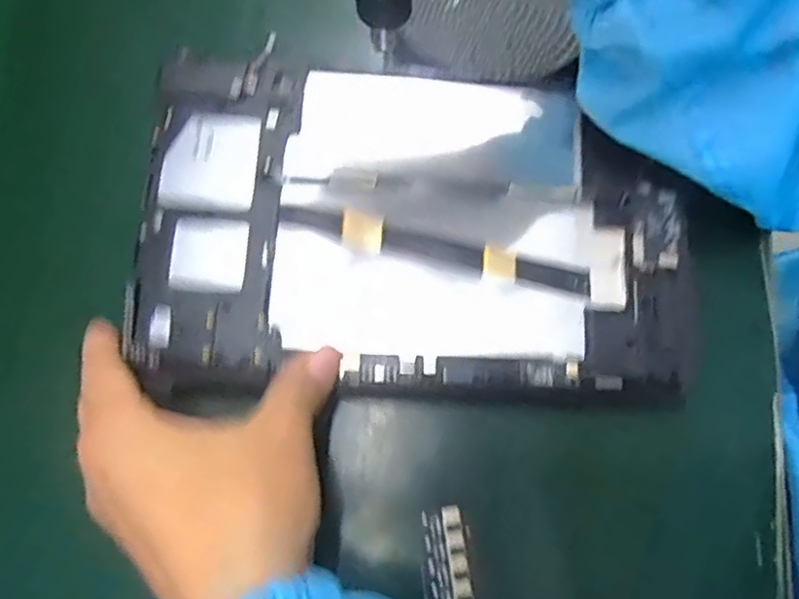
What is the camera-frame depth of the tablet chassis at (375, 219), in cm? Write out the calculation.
Edges: (142, 219), (686, 232)
Real size across the line of sight ≈ 24.5 cm
Apparent size = sqrt((686 - 142)^2 + (232 - 219)^2) = 544 px
Focal length ≈ 630 px
Distance from the camera = focal length * real size / apparent size = 630 * 24.5 / 544 = 28.4 cm
